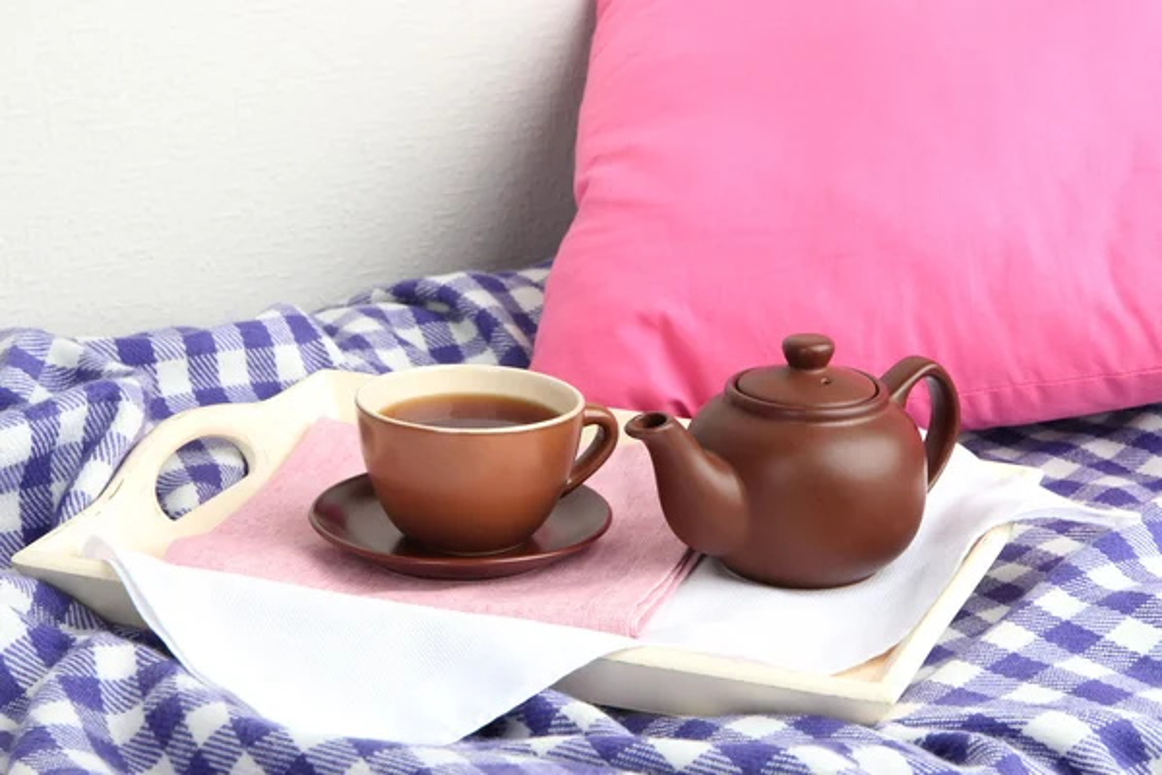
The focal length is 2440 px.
From this photo, how wide is the brown ceramic teacup? Answer: approximately 0.119 m
I'm curious how long the brown saucer is. Answer: approximately 0.141 m
How far away from the viewer does the white wooden tray sit? Answer: approximately 1.094 m
Edge to edge, how wide is the brown teapot? Answer: approximately 0.141 m
In three-dimensional space, how far apart are the brown ceramic teacup at (475, 452) and the brown saucer at (403, 557)? Answer: approximately 0.061 m
